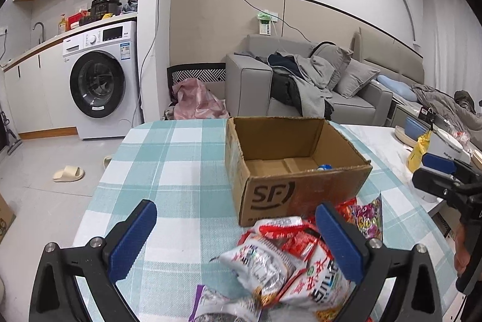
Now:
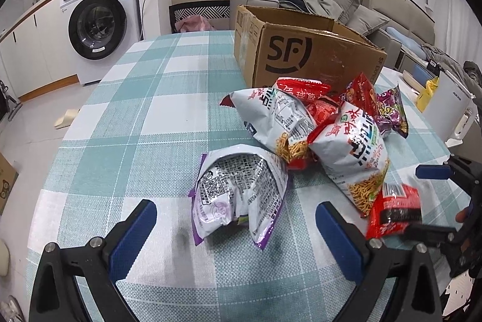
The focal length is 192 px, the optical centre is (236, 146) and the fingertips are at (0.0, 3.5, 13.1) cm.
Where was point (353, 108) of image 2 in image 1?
[321, 258]
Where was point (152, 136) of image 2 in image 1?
[155, 263]
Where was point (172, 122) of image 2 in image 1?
[170, 250]
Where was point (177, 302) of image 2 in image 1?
out of view
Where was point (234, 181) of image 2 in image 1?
[220, 321]
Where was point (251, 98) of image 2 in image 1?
[234, 260]
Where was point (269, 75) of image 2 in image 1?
[254, 213]
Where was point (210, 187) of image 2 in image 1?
out of view
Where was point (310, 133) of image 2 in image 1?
[280, 287]
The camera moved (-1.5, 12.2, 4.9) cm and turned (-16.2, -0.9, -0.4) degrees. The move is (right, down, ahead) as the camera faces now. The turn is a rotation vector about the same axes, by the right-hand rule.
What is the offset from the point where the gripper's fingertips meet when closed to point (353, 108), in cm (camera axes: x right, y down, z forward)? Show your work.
In image 1: (321, 258)
Lens distortion: too large to triangulate
Depth by eye ~ 17.1 cm
Right of the camera ~ 12.2 cm
Down from the camera ~ -4.0 cm
From the fingertips = (right, down, depth) - fingertips = (12.2, -4.0, 17.1) - (0.0, 3.5, 13.1) = (12.2, -7.5, 4.0) cm
If I closed now, would that point be between the fingertips? no
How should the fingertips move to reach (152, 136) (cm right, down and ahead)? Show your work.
In image 1: (155, 263)
Lens distortion: too large to triangulate
Depth by eye ~ 23.6 cm
Right of the camera ~ -11.1 cm
Down from the camera ~ -1.4 cm
From the fingertips = (right, down, depth) - fingertips = (-11.1, -1.4, 23.6) - (0.0, 3.5, 13.1) = (-11.1, -4.9, 10.5) cm
If I closed now, would that point be between the fingertips? no
